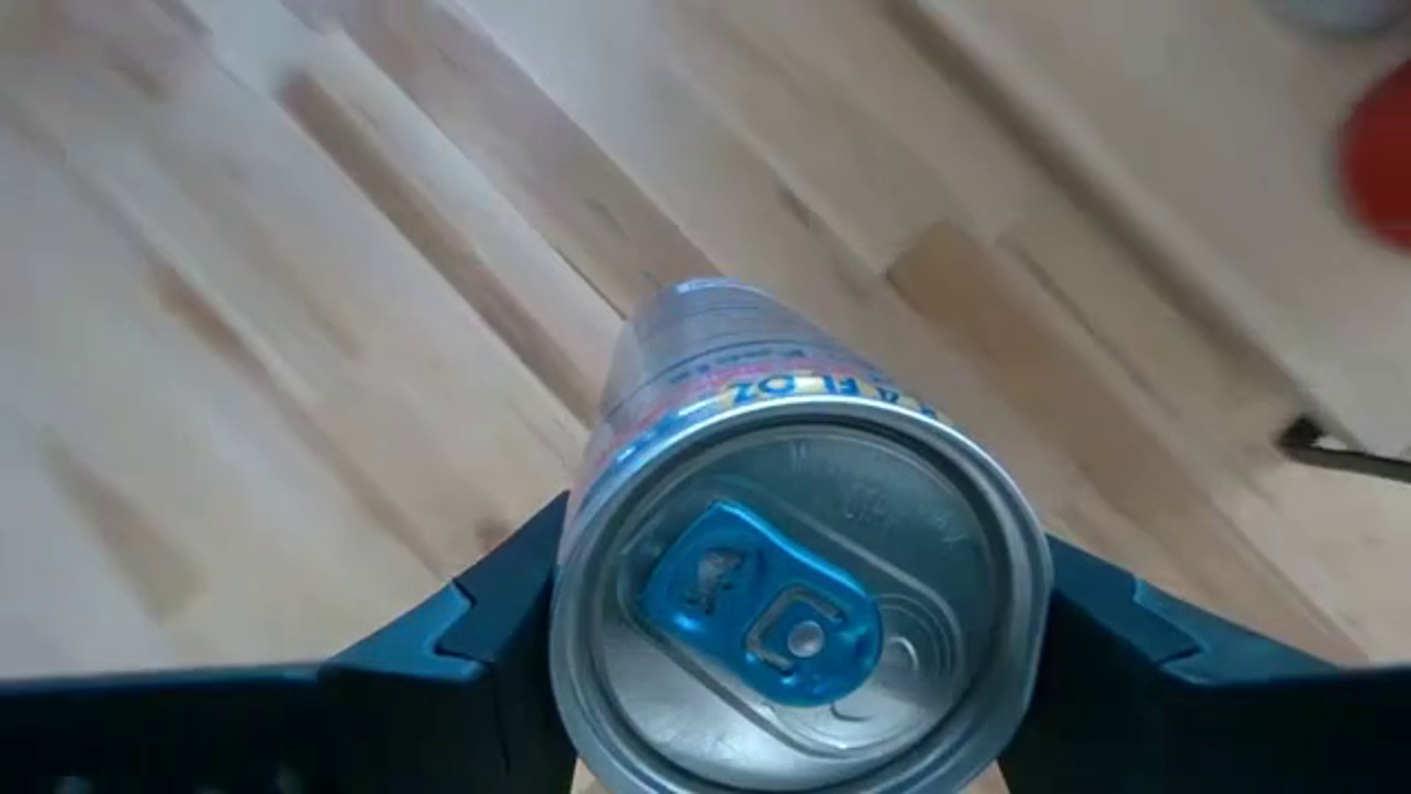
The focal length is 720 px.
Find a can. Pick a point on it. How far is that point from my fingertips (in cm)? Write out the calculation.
Where the fingertips would meet: pixel (788, 521), depth ≈ 10.9 cm
Can: pixel (801, 587), depth ≈ 7.4 cm
Ahead = object depth − fingertip depth = 7.4 − 10.9 = -3.5 cm
Right of the fingertips ≈ -0.2 cm
Down from the fingertips ≈ 0.1 cm
Distance = √(ahead² + right² + down²) = √((-3.5)² + (-0.2)² + 0.1²) = 3.5 cm
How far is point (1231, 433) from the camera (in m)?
0.286
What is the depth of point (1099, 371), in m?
0.292
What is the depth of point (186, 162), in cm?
33.5
